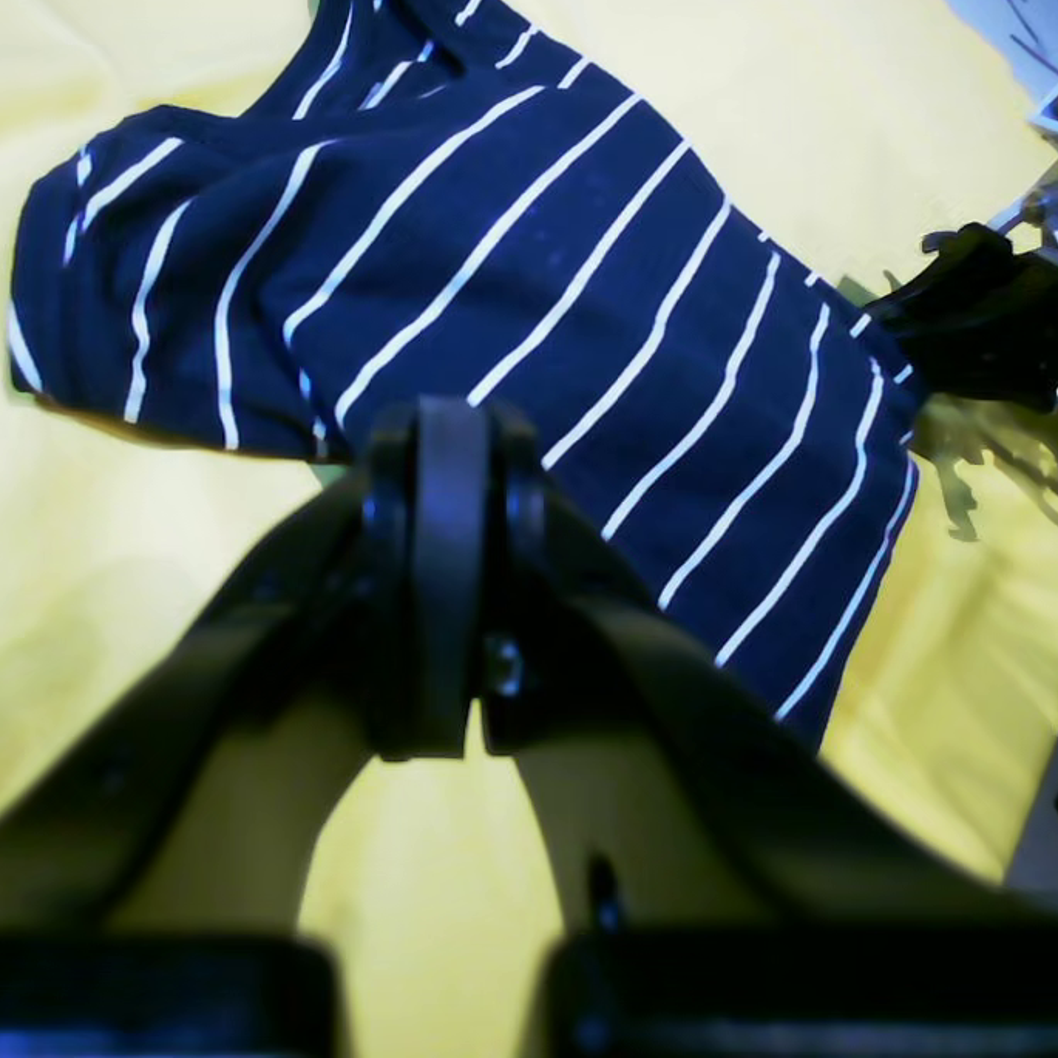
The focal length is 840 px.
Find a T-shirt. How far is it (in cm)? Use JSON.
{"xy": [513, 301], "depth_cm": 28.8}
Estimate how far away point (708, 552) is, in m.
0.29
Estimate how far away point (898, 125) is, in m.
0.49
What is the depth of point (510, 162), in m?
0.30
